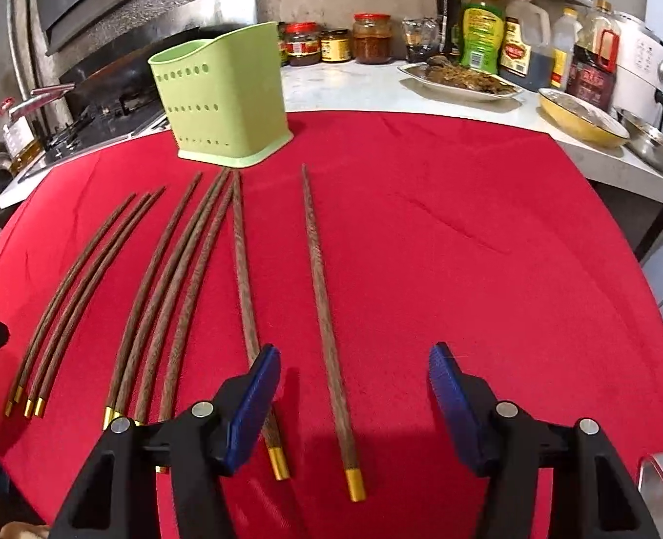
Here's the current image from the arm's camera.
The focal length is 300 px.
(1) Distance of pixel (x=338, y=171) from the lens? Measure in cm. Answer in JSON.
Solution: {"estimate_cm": 25.6}
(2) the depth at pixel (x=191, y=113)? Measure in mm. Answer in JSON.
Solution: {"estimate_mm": 258}
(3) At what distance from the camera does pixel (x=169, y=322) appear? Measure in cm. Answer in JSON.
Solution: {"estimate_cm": 17.1}
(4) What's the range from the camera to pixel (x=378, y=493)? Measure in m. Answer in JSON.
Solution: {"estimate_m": 0.104}
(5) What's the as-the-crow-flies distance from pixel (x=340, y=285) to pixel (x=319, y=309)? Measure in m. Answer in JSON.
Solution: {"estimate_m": 0.021}
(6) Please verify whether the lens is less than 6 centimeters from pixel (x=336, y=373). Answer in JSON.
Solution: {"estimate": false}
